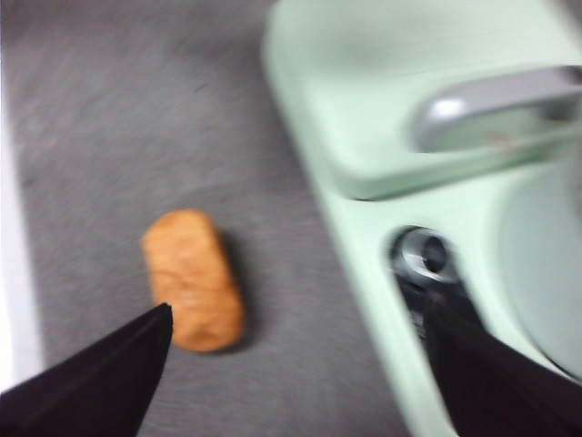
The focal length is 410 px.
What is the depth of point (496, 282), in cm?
27.5
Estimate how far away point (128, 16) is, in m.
0.382
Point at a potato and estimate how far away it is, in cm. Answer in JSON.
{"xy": [192, 278], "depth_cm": 26.2}
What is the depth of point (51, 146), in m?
0.320
